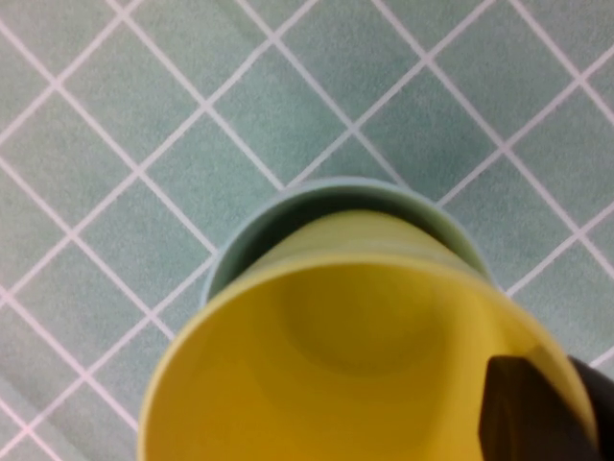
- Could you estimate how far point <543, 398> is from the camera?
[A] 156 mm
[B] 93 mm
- [B] 93 mm
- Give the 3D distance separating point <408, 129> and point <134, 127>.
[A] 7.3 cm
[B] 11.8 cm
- [B] 11.8 cm
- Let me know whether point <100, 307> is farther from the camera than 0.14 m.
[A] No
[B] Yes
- [B] Yes
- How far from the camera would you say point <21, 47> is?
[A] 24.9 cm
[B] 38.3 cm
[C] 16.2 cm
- [A] 24.9 cm
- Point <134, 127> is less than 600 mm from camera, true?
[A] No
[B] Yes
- [B] Yes
